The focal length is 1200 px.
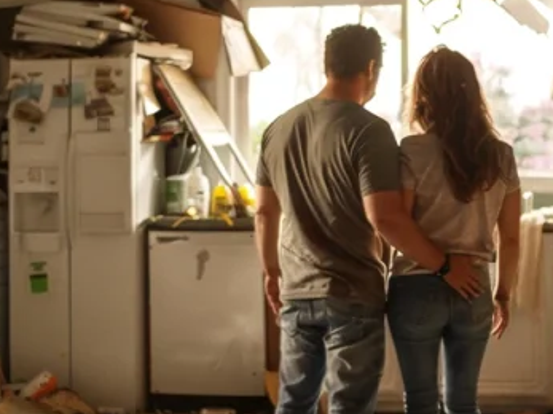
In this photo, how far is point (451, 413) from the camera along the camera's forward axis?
116 inches

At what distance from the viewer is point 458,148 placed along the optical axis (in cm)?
278

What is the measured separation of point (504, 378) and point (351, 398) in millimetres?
1876

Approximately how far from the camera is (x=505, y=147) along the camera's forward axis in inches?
112

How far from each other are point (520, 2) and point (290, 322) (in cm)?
266

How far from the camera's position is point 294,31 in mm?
5288

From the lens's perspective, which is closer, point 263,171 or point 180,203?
point 263,171

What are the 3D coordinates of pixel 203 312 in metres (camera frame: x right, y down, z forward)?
(-0.28, 0.41, 4.74)

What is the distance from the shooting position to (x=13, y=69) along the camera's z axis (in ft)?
15.7

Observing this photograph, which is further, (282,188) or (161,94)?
(161,94)

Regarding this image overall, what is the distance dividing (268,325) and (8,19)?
1.61m

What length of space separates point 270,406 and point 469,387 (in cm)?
195

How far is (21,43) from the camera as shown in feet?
16.1

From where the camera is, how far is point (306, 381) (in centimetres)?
291

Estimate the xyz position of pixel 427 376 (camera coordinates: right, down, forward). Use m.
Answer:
(0.36, 0.41, 2.85)

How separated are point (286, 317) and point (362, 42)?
27.0 inches

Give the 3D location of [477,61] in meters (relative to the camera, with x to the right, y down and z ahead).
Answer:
(0.87, -0.63, 5.15)

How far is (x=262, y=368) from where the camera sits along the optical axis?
472cm

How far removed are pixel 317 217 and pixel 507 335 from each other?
6.30ft

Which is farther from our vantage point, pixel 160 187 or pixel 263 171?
pixel 160 187

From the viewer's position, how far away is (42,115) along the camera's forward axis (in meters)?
4.76
